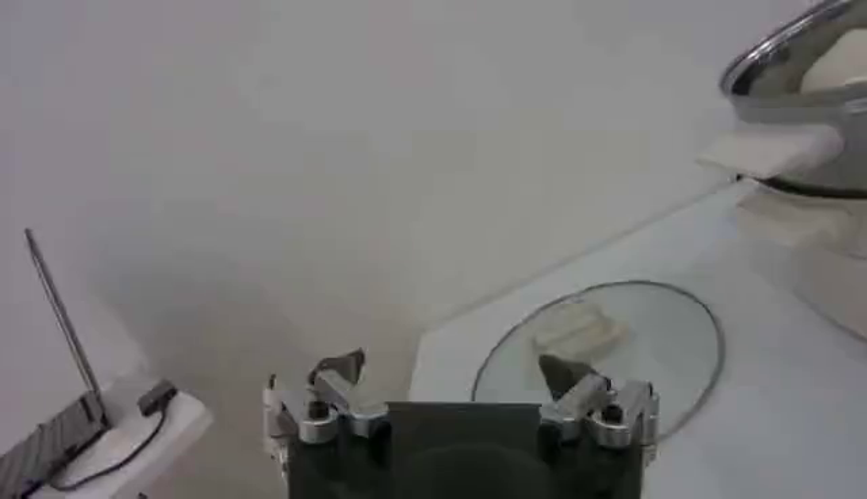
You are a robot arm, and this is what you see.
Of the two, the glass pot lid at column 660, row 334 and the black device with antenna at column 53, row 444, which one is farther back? black device with antenna
